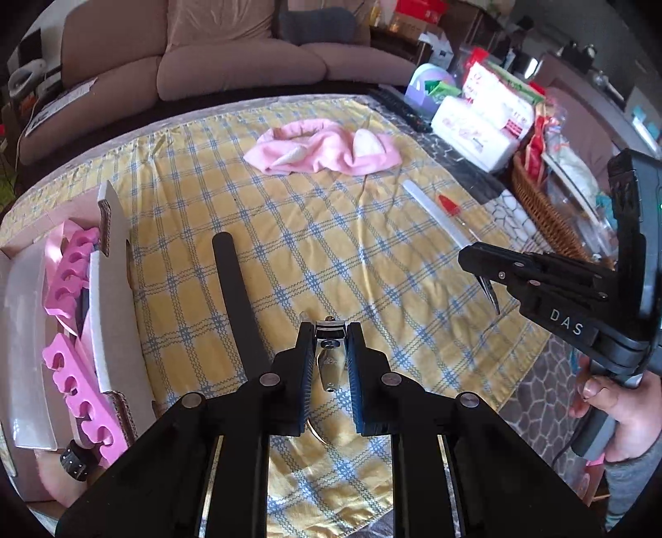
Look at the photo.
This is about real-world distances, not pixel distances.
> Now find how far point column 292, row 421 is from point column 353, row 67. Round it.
118cm
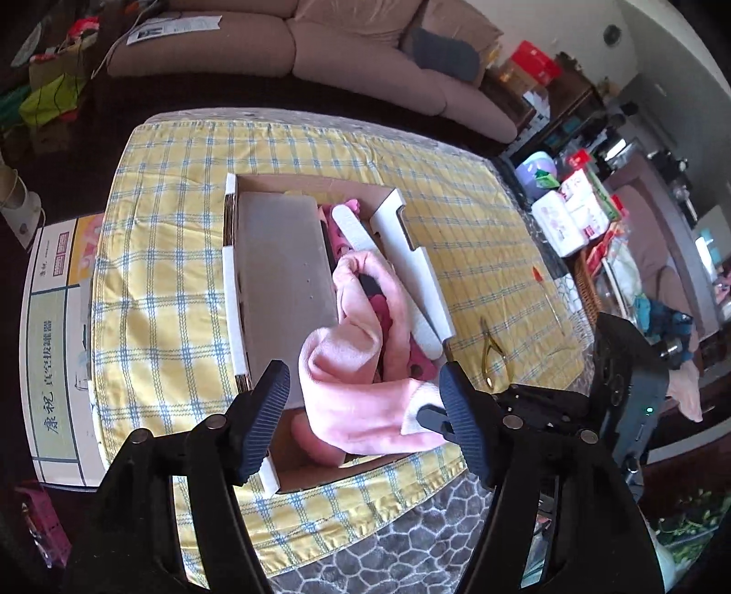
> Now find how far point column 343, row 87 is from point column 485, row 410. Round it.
99cm
